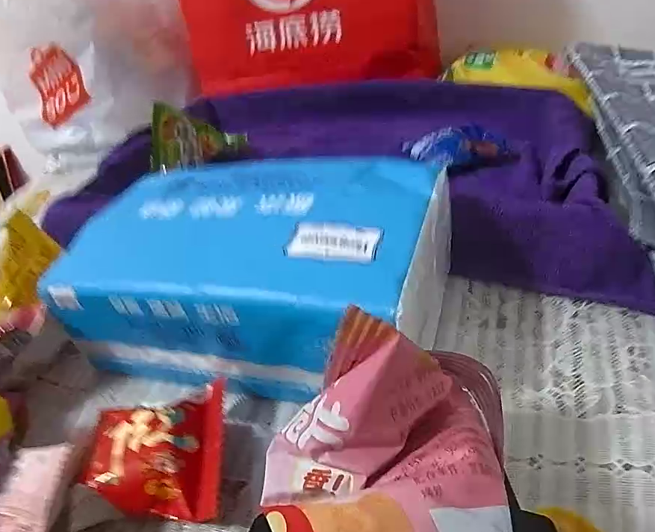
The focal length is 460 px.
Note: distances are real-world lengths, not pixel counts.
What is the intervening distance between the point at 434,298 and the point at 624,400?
0.08m

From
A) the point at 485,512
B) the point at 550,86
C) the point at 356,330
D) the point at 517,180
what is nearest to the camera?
the point at 485,512

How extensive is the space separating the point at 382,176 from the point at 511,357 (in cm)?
8.3

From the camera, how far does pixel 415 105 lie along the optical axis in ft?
1.18

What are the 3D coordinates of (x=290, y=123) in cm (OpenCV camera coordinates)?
(-3.6, -12.8, 40.0)

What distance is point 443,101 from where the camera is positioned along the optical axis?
350 mm

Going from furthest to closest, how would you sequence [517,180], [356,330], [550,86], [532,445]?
[550,86]
[517,180]
[532,445]
[356,330]

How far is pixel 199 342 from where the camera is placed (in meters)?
0.15

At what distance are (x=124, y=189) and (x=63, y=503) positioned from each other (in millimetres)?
260

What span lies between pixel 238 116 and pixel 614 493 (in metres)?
0.41

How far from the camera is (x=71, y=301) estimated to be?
0.534ft

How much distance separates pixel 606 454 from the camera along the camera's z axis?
12.0cm

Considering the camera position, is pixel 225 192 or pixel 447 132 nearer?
pixel 225 192

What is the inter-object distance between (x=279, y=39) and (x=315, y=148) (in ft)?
0.43

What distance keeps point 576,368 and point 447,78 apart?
29.5 centimetres

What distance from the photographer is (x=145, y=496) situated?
0.12 meters

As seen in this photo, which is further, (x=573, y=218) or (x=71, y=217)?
(x=71, y=217)

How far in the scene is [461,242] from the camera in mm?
192

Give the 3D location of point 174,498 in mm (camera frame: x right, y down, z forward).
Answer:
(-49, 67, 121)

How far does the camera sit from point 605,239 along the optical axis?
0.17 m

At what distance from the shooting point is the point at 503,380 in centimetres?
15.3

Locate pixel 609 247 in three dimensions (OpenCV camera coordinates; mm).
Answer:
(117, -12, 169)

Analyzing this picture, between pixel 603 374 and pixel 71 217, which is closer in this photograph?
pixel 603 374
